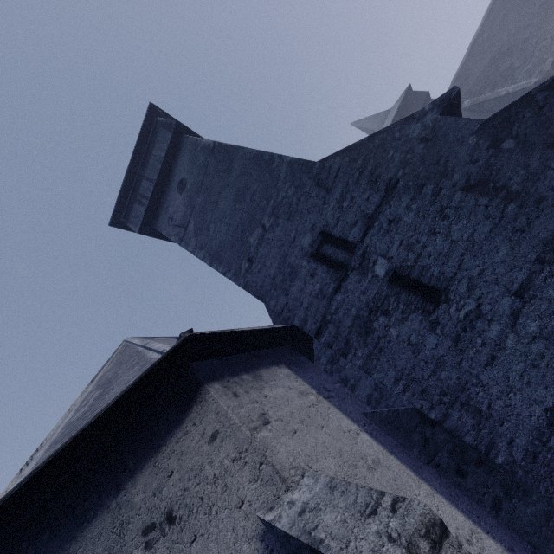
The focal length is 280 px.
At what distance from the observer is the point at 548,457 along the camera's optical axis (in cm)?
351

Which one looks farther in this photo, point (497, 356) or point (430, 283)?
point (430, 283)

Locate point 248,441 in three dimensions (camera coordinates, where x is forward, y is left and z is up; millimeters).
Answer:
(3492, 355, -2068)

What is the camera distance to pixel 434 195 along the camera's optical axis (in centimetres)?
456

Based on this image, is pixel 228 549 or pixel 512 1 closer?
pixel 228 549

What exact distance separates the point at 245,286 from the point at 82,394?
14.0 ft

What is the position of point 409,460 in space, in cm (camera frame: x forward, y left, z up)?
(441, -210, -293)

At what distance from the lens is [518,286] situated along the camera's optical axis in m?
3.84

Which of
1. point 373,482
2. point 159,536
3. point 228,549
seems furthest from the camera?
point 373,482

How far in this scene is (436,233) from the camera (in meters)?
4.49

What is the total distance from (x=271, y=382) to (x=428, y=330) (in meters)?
2.75

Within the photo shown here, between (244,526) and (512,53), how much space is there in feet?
85.7

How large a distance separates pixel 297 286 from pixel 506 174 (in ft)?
16.8

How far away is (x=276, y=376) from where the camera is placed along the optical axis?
202 inches

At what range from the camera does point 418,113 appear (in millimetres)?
7148

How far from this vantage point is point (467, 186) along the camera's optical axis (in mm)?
6371

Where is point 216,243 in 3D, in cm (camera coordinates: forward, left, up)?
(761, 165, 92)

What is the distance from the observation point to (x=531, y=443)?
3.61 metres

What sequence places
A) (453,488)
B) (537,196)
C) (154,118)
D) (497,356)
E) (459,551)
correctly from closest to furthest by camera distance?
(459,551), (497,356), (453,488), (537,196), (154,118)

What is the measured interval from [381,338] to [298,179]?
378 cm

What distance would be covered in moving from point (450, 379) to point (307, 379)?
8.10ft

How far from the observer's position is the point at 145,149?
981cm

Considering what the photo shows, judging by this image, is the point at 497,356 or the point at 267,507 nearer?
the point at 267,507
